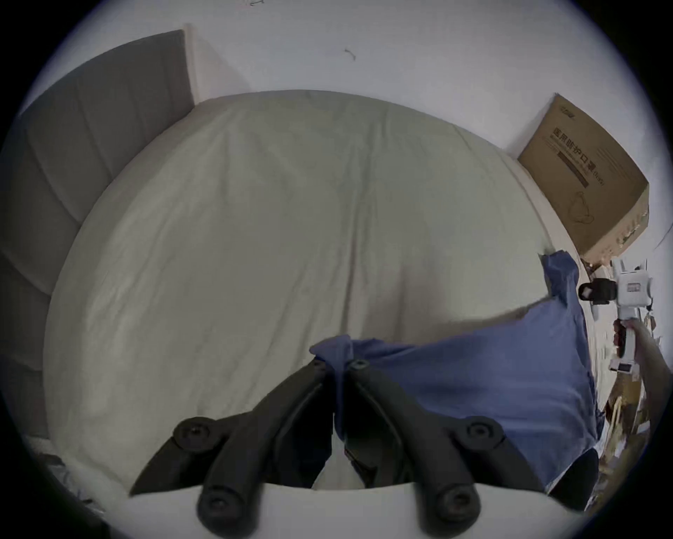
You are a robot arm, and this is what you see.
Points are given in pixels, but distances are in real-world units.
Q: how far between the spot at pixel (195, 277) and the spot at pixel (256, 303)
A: 7.4 cm
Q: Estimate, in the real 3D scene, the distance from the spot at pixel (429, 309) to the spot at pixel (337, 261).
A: 10.4 cm
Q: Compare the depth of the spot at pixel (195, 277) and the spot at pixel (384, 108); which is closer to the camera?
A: the spot at pixel (195, 277)
